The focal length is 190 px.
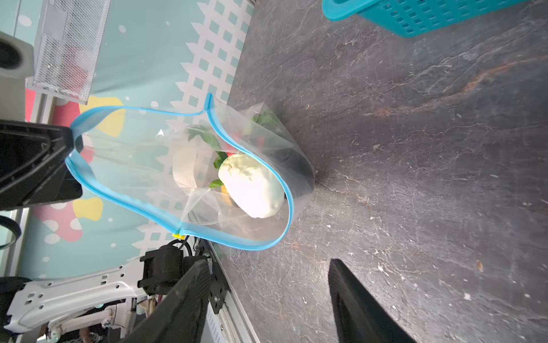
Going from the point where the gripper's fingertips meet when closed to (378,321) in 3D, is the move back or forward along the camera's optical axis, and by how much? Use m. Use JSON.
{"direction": "back", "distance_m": 0.034}

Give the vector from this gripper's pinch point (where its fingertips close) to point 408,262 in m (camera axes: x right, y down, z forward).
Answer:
(0.135, 0.039, 0.091)

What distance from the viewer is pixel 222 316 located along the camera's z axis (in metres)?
0.412

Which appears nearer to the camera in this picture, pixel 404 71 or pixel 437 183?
pixel 437 183

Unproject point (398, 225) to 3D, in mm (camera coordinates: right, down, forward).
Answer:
(132, 60, 197)

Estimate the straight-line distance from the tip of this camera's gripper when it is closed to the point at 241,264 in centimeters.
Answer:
34.3

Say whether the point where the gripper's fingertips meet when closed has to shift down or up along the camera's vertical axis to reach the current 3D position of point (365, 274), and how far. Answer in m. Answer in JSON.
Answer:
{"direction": "down", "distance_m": 0.064}

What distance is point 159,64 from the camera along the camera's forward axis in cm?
59.0

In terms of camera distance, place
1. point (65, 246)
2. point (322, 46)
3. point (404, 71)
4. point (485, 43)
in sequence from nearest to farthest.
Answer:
point (485, 43)
point (404, 71)
point (322, 46)
point (65, 246)

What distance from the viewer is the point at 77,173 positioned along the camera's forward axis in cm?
14.8

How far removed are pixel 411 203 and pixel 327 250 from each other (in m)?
0.114

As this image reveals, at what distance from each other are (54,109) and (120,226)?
0.363 meters

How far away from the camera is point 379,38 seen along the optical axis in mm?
254

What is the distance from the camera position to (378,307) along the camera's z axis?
65 millimetres

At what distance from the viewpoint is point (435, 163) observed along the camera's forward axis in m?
0.183

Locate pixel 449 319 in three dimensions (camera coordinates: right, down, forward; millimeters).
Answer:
(147, 119, 157)

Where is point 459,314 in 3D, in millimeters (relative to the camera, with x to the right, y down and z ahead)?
(151, 113, 153)

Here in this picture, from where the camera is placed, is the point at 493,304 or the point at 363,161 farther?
the point at 363,161

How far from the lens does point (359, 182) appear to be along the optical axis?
0.237 m

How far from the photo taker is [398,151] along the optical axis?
8.27 inches

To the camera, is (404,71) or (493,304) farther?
(404,71)

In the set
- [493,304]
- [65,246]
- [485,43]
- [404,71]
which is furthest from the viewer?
[65,246]

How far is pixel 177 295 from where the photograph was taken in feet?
0.230

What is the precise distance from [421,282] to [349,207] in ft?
0.302

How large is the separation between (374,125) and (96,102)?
2.268 ft

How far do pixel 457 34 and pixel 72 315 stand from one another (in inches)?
26.76

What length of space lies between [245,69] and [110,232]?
0.657 metres
